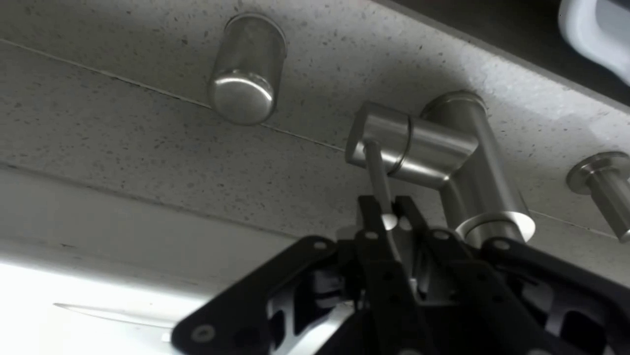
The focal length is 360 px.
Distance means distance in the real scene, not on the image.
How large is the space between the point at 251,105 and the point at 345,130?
0.377 ft

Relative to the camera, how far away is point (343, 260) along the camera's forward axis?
12.1 cm

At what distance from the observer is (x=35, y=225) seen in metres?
0.180

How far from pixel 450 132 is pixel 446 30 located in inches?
2.87

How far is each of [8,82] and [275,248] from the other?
211 mm

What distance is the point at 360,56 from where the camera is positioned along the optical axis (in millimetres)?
261

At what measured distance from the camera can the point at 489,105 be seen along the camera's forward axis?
28.8 centimetres

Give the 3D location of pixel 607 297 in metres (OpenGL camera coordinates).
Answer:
(0.076, -0.031, -0.095)

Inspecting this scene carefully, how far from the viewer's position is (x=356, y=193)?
299mm

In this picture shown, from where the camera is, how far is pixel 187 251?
203 mm

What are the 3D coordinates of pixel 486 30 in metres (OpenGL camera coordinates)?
(0.132, 0.116, -0.283)

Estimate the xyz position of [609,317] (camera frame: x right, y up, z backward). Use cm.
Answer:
(7.4, -3.5, -9.2)

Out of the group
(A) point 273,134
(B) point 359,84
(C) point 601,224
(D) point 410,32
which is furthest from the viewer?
(C) point 601,224

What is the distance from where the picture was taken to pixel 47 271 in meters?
0.165

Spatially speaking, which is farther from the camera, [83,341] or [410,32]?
[410,32]

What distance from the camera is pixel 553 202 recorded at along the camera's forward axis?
368mm

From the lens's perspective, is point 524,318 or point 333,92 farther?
point 333,92

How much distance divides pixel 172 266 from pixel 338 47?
0.590ft

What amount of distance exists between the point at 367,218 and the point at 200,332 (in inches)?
3.13

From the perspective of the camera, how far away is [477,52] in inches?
10.06

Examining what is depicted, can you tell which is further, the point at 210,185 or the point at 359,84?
the point at 359,84

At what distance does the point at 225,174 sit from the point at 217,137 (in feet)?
0.125

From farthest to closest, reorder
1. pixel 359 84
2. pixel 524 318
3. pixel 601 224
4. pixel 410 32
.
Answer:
pixel 601 224 > pixel 359 84 > pixel 410 32 > pixel 524 318
